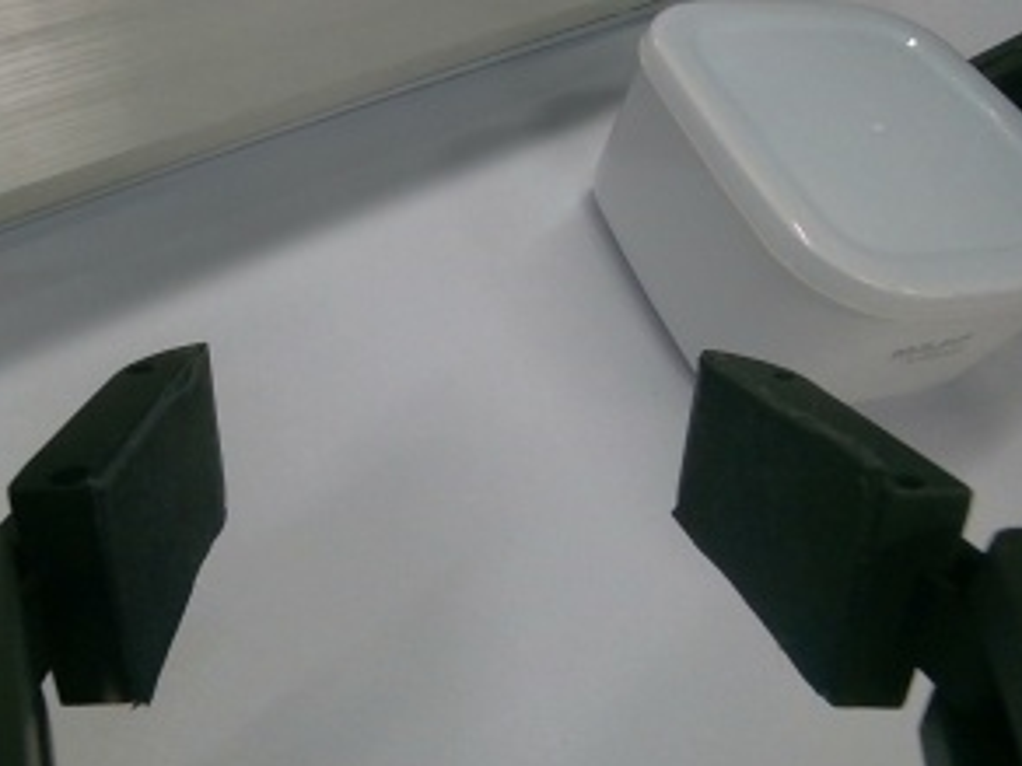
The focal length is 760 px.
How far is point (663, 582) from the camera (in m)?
0.199
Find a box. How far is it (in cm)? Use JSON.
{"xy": [852, 218], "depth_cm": 19.0}
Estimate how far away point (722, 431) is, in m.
0.099
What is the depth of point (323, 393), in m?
0.212
